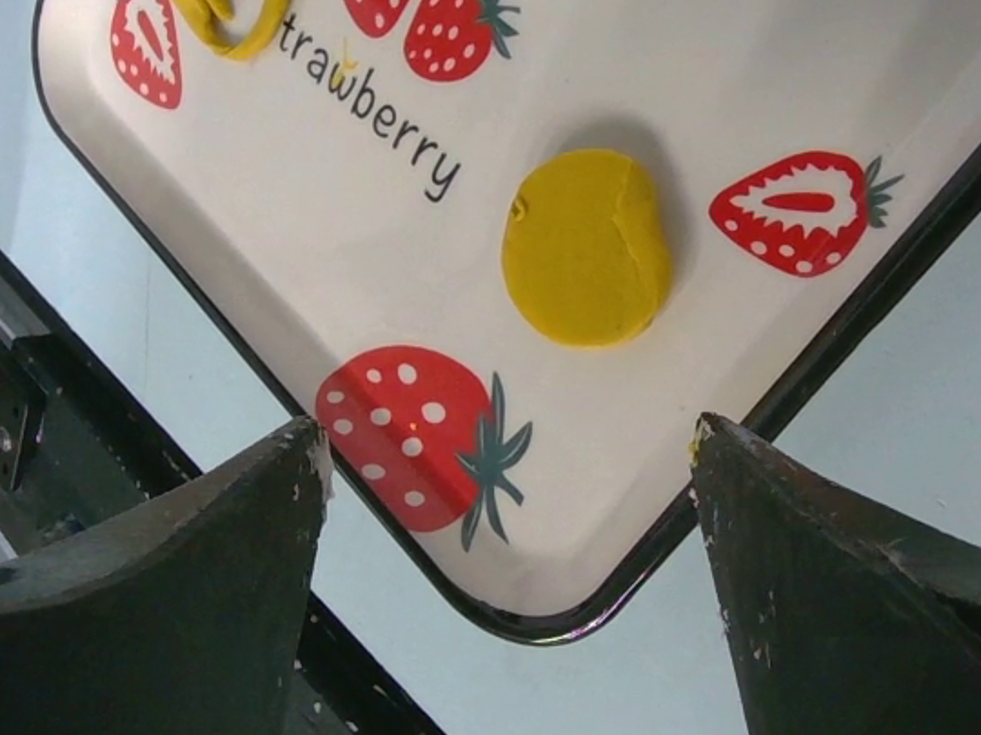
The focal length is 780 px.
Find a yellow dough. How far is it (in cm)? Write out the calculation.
Location: (582, 256)
Edge pixels: (564, 155), (603, 345)
Size in pixels = √((603 − 564)² + (345 − 155)²) = 194 px
Actual size ≈ 5.3 cm
Depth = focal length × actual size ÷ size in pixels = 780 × 5.3 ÷ 194 = 21.3 cm
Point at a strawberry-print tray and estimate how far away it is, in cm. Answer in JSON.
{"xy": [829, 57], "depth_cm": 18.4}
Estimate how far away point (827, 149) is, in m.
0.187
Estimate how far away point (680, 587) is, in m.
0.224
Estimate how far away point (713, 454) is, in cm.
13.3
